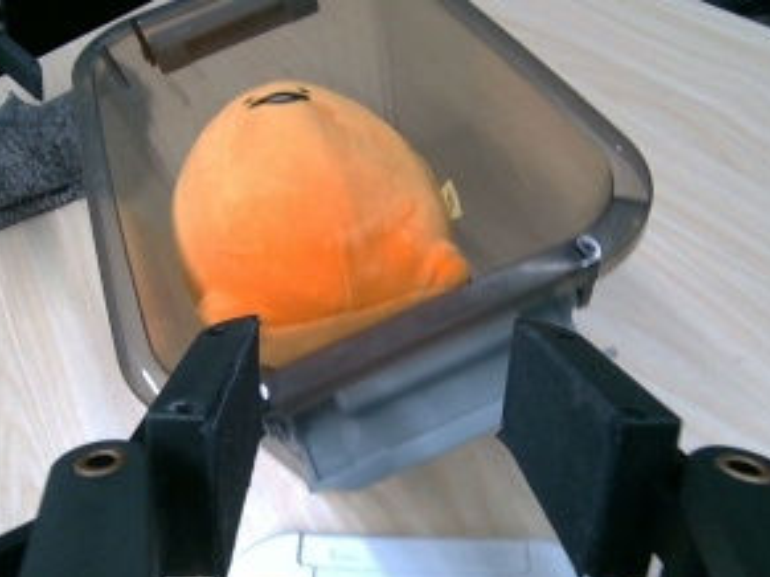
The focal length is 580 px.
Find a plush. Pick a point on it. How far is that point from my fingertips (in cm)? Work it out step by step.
Where the fingertips would meet: pixel (373, 351), depth ≈ 11.2 cm
Plush: pixel (310, 210), depth ≈ 21.7 cm
Forward = object depth − fingertip depth = 21.7 − 11.2 = 10.5 cm
Right of the fingertips ≈ -1.5 cm
Down from the fingertips ≈ -4.7 cm
Total distance = √(forward² + right² + down²) = √(10.5² + (-1.5)² + (-4.7)²) = 11.6 cm
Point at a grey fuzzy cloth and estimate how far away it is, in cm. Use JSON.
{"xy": [22, 176], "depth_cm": 40.2}
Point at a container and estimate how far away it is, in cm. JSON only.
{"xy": [392, 395], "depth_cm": 16.3}
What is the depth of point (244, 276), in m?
0.22
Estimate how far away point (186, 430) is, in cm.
7.1
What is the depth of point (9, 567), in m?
0.06
